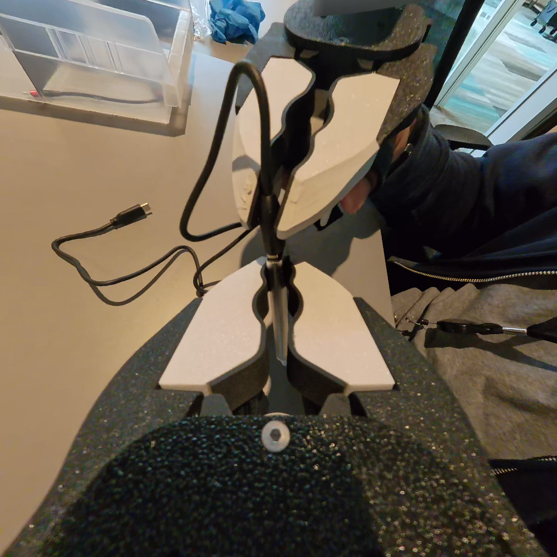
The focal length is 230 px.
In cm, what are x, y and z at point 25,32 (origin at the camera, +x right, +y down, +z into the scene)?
(-23.2, -22.6, 21.4)

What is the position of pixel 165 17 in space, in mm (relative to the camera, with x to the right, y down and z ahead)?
(-168, -388, 347)

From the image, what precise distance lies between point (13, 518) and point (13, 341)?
4.15 inches

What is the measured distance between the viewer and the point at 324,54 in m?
0.119

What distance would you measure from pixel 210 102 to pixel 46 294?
1.064ft

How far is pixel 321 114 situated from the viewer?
13.9cm

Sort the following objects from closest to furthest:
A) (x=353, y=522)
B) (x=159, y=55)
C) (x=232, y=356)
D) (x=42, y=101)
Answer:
1. (x=353, y=522)
2. (x=232, y=356)
3. (x=159, y=55)
4. (x=42, y=101)

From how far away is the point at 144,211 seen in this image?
235 millimetres

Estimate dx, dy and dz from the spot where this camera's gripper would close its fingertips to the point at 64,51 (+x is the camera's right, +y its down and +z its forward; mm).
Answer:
(-209, -211, 86)

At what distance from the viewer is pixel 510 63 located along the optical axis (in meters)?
3.530

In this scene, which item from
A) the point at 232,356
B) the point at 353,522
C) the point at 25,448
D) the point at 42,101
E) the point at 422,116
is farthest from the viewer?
the point at 42,101

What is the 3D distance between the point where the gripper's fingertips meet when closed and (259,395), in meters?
0.116

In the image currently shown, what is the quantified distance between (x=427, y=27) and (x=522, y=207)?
0.963 feet

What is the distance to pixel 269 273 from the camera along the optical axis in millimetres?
114

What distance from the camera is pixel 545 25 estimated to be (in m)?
4.113

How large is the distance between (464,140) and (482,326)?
84.9cm

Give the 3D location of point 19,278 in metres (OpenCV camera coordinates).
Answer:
(-0.208, 0.000, 0.187)

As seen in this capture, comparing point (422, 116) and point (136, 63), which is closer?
point (422, 116)

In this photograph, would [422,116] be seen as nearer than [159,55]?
Yes

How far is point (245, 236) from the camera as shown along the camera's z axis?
253mm

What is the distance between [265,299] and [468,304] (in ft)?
0.903

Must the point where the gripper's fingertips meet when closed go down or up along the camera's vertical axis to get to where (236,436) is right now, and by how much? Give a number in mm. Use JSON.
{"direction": "down", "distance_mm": 44}

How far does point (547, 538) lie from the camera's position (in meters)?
0.178

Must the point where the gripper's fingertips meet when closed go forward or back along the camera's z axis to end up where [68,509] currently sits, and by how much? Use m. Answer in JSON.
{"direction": "back", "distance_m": 0.100}

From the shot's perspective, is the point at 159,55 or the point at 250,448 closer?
the point at 250,448

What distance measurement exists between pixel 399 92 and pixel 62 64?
33.3cm

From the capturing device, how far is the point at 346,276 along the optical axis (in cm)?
26.0
